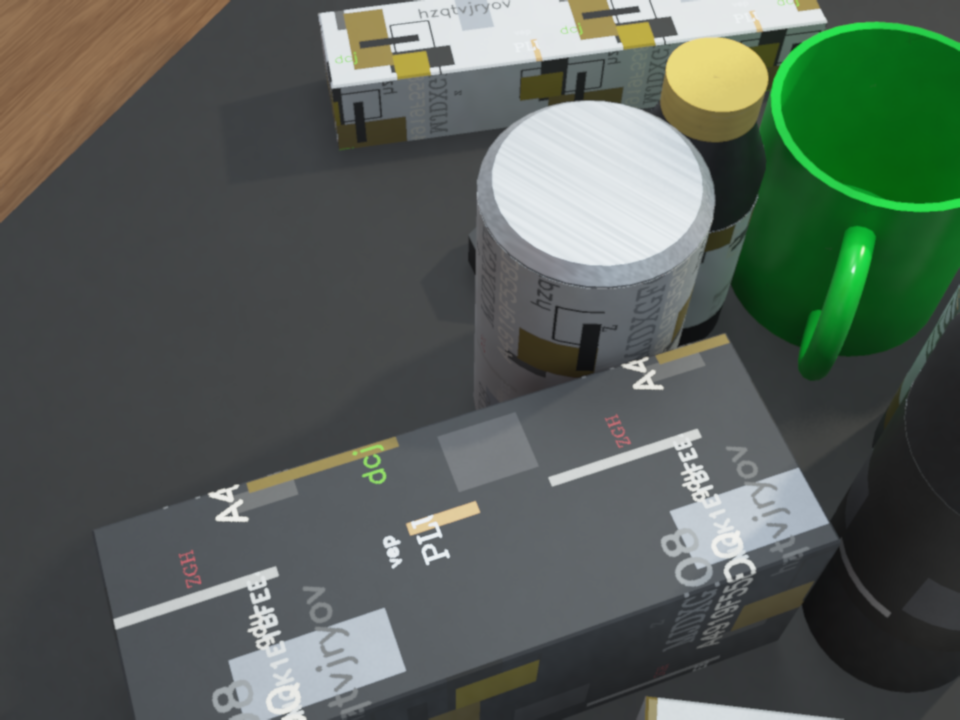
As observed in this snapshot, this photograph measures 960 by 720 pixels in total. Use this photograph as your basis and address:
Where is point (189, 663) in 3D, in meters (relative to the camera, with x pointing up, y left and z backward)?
(-0.076, 0.073, -0.317)

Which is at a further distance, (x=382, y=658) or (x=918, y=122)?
(x=918, y=122)

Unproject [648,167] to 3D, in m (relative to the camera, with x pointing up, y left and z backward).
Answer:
(0.053, -0.047, -0.349)

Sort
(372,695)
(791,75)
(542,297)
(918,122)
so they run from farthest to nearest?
(918,122)
(791,75)
(542,297)
(372,695)

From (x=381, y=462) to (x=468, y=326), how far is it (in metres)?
0.129

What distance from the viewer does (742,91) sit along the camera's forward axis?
36.8 cm

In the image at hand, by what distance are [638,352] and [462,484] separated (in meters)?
0.067

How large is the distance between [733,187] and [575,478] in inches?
4.31

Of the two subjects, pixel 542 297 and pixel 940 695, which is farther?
pixel 940 695

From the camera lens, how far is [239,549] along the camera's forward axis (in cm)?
33.3

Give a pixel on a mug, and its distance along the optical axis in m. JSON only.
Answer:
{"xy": [871, 144], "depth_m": 0.478}

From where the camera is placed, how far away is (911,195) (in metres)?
0.483

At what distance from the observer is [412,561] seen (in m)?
0.332

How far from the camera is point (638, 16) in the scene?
50.0 centimetres

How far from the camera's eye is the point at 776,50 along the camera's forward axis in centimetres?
50.9

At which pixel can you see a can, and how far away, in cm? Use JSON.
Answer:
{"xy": [583, 245], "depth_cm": 33.5}

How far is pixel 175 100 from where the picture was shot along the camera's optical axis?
523mm

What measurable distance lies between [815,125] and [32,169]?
1.114 meters

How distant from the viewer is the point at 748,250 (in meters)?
0.453
